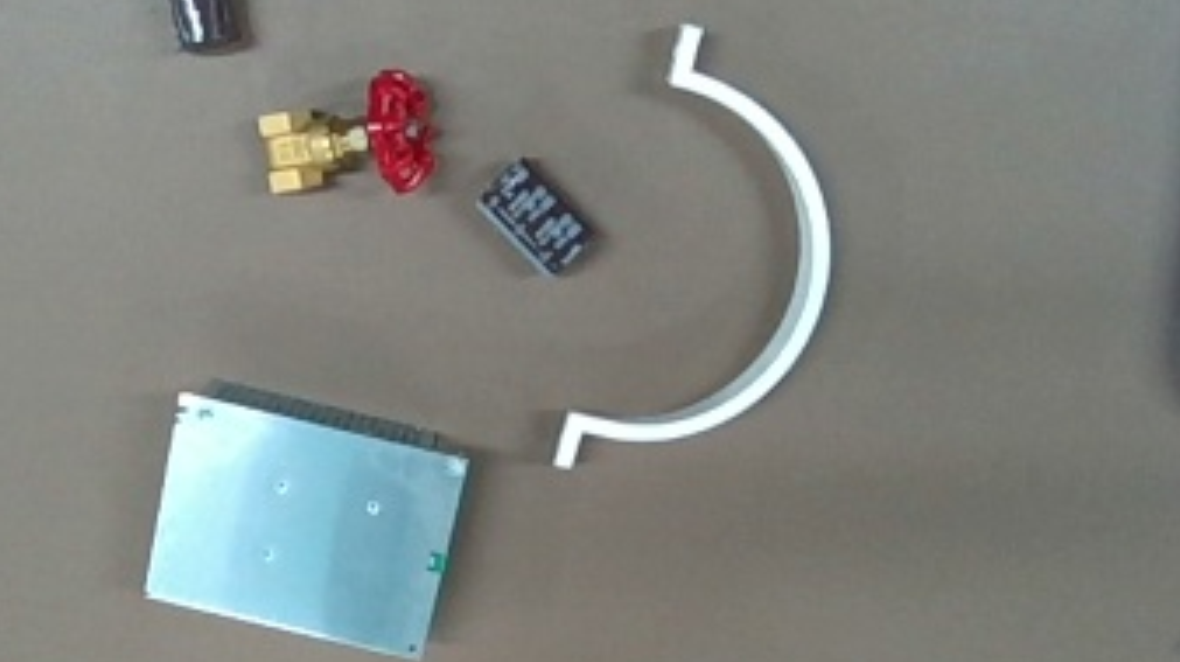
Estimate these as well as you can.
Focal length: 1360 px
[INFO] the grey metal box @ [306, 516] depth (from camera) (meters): 0.61
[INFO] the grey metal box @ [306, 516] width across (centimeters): 13
